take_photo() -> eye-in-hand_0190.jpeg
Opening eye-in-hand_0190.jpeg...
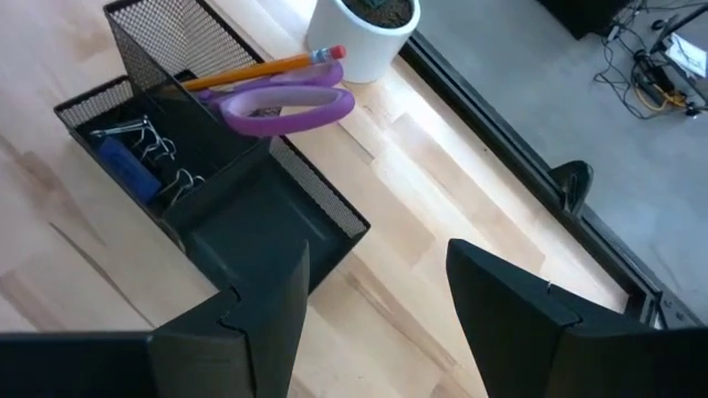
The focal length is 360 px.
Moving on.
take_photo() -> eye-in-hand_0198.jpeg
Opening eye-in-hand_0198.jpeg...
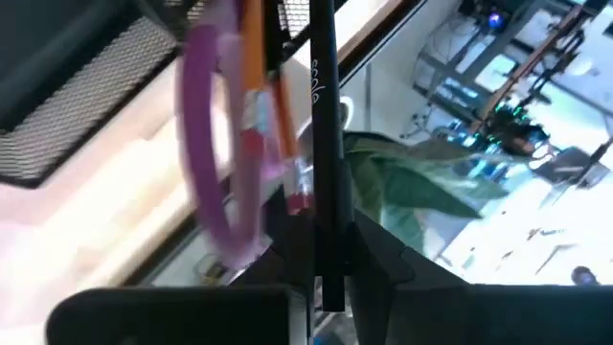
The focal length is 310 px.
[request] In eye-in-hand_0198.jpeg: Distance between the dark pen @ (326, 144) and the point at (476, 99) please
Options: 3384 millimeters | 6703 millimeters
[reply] 3384 millimeters
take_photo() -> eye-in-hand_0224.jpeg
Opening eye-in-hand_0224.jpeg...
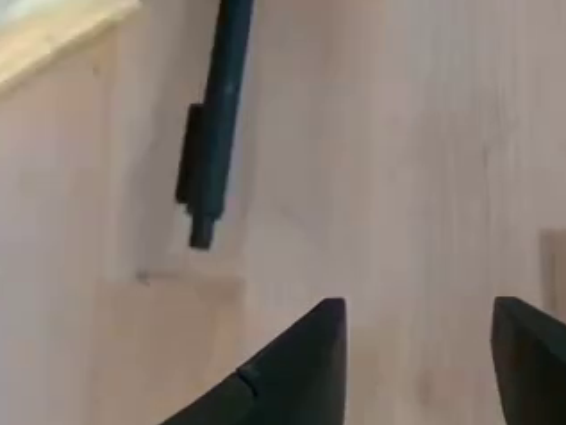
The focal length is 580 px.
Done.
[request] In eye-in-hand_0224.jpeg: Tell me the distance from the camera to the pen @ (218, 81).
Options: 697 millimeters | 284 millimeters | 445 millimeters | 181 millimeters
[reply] 181 millimeters
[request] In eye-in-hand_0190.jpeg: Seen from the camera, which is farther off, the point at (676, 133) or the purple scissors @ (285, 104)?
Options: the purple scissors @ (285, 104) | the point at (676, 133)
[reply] the point at (676, 133)
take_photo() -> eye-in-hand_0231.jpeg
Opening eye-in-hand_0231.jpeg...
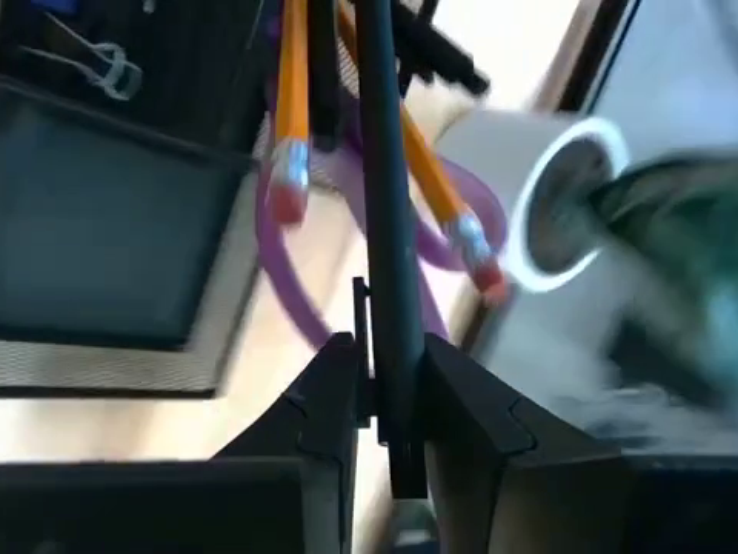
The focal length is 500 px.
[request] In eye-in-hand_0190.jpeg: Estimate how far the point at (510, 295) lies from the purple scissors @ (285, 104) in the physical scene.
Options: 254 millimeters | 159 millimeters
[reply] 159 millimeters
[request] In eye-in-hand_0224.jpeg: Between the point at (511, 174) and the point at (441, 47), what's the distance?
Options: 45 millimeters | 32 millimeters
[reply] 45 millimeters
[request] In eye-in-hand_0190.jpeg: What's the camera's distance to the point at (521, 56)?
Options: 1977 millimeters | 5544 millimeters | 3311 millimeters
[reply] 1977 millimeters
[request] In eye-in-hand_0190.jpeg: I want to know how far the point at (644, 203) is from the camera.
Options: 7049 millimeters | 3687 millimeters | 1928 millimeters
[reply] 1928 millimeters
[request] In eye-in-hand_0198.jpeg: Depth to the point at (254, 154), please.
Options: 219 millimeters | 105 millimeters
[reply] 105 millimeters
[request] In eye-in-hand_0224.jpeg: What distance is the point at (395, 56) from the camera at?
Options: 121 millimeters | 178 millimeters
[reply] 178 millimeters
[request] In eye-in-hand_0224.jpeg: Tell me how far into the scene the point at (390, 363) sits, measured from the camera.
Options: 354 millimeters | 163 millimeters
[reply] 163 millimeters
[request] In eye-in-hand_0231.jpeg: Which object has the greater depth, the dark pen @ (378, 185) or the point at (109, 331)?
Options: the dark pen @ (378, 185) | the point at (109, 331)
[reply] the point at (109, 331)
